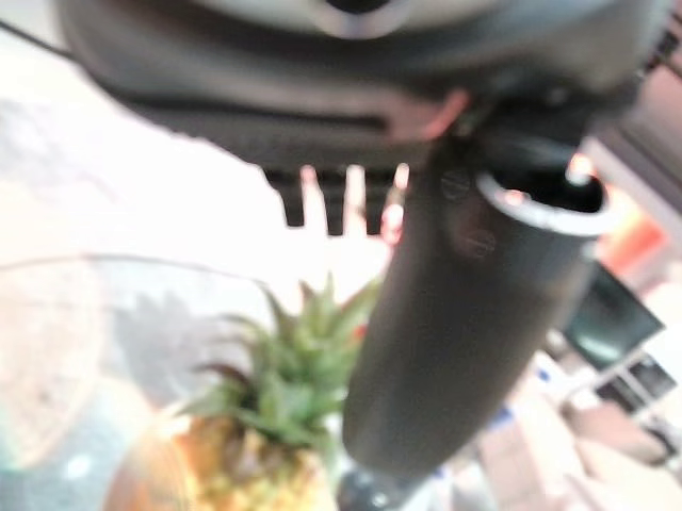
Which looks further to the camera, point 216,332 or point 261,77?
point 216,332

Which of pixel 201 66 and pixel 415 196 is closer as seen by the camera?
pixel 201 66

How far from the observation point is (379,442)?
0.093 meters

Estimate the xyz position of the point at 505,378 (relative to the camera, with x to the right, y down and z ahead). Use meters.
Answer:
(0.032, 0.024, 0.070)

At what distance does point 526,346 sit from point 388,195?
0.198 feet

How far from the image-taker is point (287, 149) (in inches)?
2.56

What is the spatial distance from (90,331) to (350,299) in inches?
9.79

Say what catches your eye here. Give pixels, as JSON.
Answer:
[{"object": "crown", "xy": [279, 399]}]

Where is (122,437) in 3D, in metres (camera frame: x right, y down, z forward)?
(-0.158, 0.116, 0.219)

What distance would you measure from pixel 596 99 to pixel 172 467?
8.28 inches

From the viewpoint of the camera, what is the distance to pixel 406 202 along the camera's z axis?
7.3cm

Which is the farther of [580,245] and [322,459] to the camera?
[322,459]

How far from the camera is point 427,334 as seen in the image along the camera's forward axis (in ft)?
0.222

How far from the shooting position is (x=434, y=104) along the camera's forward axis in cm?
5.1

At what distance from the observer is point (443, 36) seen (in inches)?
1.68

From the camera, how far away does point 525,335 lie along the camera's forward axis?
0.205ft

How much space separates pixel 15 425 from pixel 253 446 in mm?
150

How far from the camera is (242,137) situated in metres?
0.061
